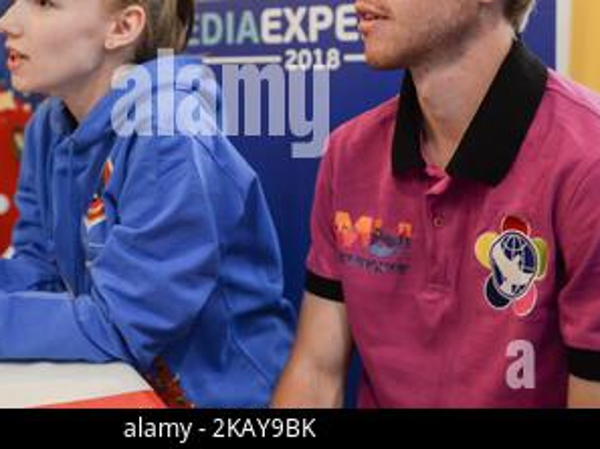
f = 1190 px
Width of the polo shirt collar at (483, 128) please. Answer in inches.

About 7.9 inches.

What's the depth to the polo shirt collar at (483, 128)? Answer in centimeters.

134.3 centimeters, roughly.

